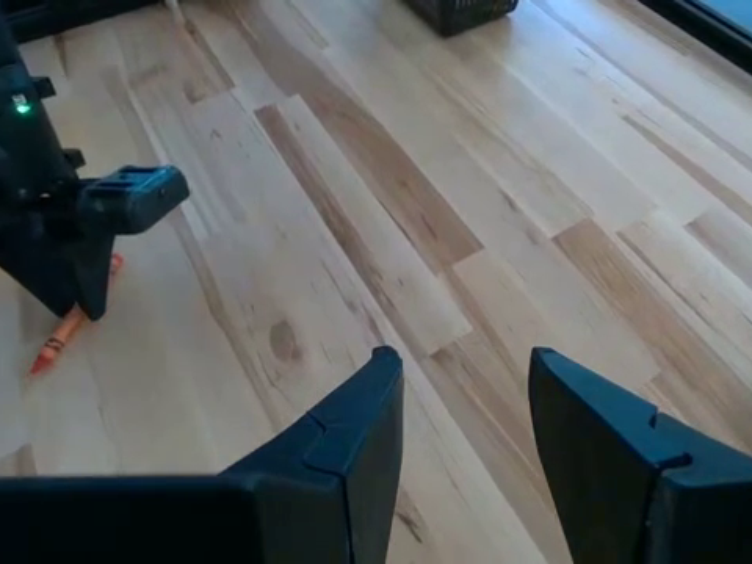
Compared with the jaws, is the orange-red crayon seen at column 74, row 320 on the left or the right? left
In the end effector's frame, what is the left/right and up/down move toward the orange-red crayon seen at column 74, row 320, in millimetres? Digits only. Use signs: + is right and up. (-246, -86)
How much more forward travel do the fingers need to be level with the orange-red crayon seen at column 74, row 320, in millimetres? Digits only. 209
